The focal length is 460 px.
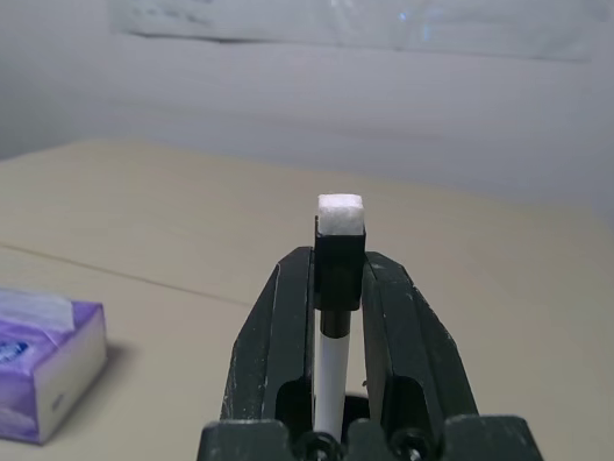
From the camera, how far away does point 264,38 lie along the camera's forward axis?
1.372m

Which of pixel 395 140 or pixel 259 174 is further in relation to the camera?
pixel 395 140

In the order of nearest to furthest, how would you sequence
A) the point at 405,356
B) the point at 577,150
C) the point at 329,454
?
1. the point at 329,454
2. the point at 405,356
3. the point at 577,150

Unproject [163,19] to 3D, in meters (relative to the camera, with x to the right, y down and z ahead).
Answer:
(-0.457, -0.672, 1.435)

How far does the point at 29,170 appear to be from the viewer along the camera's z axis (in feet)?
3.057

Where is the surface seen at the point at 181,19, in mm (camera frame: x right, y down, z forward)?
(-393, -663, 1418)

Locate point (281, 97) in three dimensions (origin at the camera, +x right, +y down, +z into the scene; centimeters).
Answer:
(-7.8, -41.1, 141.8)

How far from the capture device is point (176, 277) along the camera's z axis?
56.0cm

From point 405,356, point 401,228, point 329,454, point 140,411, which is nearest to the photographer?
point 329,454

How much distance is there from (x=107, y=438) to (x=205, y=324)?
0.160 metres

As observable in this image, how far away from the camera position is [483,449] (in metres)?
0.062

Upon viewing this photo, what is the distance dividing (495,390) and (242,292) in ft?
0.927

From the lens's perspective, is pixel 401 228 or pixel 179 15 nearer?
pixel 401 228

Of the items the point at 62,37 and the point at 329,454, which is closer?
the point at 329,454

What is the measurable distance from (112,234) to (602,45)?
48.25 inches

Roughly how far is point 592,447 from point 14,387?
0.428 meters

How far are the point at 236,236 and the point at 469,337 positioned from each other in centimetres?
35.5

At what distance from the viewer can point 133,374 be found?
0.392 m

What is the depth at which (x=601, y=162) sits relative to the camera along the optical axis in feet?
4.102

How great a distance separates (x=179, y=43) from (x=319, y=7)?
466 millimetres

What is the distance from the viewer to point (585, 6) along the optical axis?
1.143 meters

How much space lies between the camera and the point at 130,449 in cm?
31.9

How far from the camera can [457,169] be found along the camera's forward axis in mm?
1351
